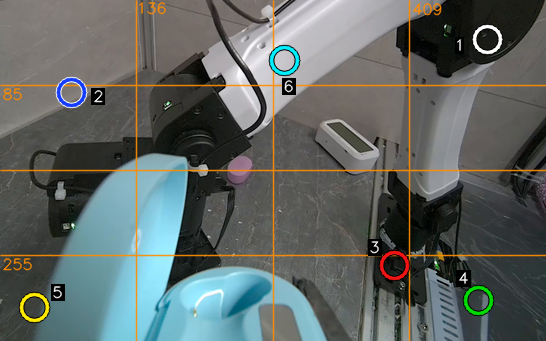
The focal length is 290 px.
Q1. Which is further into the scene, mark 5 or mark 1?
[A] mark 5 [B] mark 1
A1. A

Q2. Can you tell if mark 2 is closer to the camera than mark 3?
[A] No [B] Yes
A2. A

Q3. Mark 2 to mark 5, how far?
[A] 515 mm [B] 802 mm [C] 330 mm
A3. A

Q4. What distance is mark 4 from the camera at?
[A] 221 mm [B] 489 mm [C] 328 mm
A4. B

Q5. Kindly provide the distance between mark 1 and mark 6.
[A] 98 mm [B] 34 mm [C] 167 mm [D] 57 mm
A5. C

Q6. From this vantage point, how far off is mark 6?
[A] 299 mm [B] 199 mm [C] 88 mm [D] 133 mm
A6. B

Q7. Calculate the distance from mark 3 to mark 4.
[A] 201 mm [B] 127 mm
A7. B

